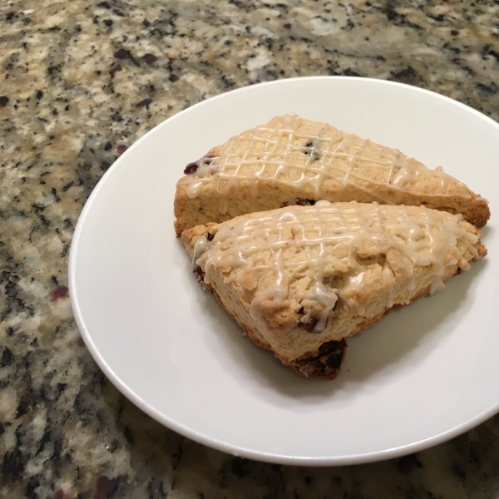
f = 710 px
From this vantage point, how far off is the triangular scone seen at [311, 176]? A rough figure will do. 0.25 metres
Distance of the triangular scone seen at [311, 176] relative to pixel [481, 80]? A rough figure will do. 0.13 metres
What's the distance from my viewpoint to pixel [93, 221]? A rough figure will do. 0.26 metres
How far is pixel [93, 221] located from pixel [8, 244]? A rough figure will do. 0.05 metres
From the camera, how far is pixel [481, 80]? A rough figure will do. 0.34 metres
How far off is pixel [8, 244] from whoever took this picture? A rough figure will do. 0.29 metres
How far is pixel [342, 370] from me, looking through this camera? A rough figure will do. 0.23 metres
